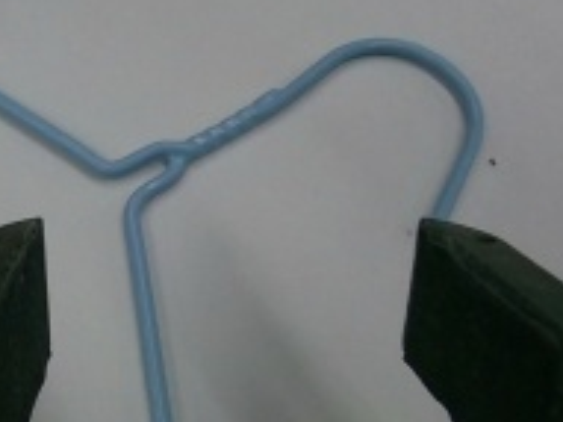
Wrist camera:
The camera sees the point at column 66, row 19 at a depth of 0.19m.
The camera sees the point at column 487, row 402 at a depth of 0.09m.
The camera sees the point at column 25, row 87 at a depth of 0.17m.
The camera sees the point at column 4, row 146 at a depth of 0.16m.
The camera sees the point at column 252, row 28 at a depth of 0.19m.
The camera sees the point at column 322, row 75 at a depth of 0.18m.
